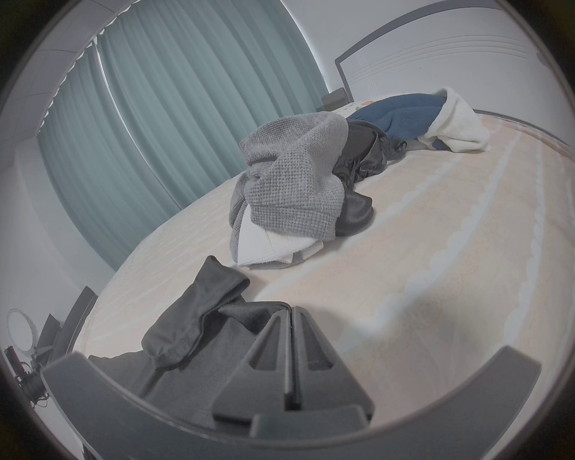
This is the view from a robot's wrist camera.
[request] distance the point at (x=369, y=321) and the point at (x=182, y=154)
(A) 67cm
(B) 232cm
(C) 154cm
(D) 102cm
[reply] C
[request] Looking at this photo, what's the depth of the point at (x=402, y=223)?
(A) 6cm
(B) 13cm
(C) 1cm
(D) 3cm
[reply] B
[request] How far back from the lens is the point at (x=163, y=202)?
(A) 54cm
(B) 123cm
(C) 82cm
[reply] B
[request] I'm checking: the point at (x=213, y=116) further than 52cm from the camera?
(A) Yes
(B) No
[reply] A
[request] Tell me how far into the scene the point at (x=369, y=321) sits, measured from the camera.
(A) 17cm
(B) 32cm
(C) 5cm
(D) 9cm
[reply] D
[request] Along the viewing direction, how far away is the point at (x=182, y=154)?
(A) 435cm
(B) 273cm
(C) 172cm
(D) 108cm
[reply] D
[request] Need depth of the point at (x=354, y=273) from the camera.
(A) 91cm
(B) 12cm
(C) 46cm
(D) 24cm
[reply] B
